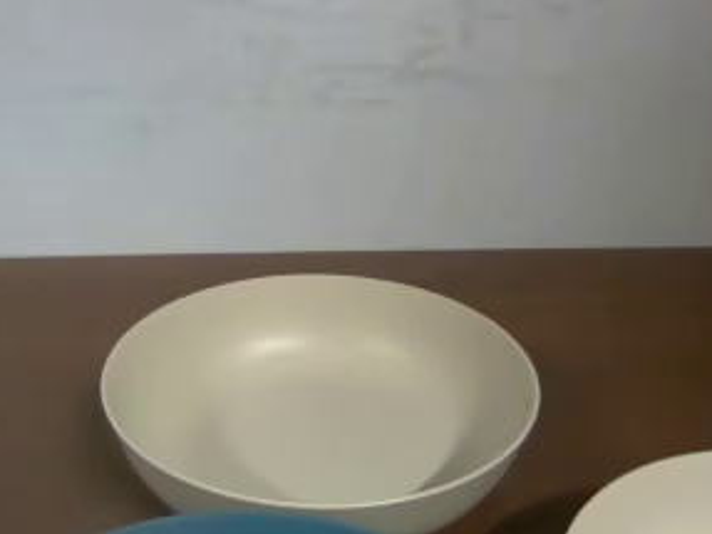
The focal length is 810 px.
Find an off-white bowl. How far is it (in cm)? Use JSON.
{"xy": [318, 396], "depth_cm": 44.4}
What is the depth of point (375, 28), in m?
0.548
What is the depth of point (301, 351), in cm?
46.7
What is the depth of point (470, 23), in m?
0.544
